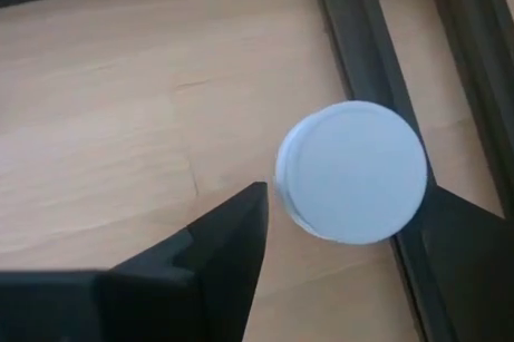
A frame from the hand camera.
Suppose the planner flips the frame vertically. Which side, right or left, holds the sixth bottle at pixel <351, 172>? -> Right.
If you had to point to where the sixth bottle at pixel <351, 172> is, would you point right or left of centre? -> Right.
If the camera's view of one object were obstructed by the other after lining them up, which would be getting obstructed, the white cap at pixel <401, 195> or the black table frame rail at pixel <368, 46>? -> The black table frame rail.
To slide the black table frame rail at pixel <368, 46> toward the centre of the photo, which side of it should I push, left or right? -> Right.
